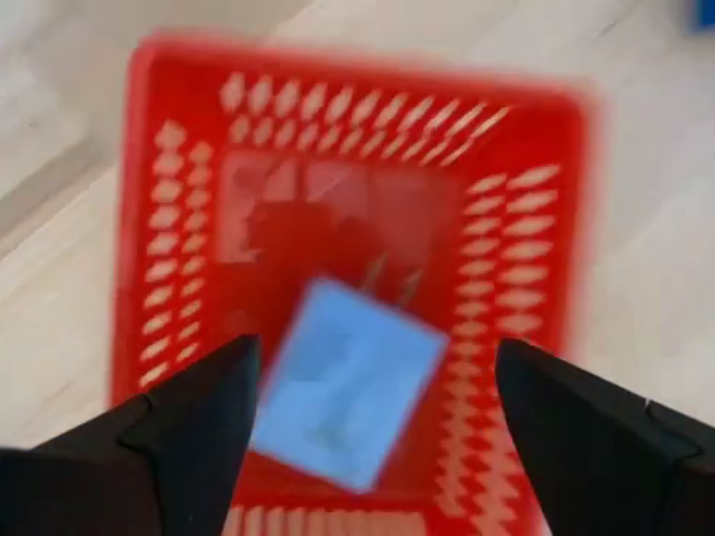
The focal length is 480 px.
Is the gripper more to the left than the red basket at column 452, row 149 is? Yes
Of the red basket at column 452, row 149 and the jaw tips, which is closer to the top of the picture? The red basket at column 452, row 149
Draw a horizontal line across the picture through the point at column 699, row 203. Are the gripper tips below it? Yes
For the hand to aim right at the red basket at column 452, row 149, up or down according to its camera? up
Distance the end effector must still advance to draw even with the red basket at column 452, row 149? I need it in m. 0.07
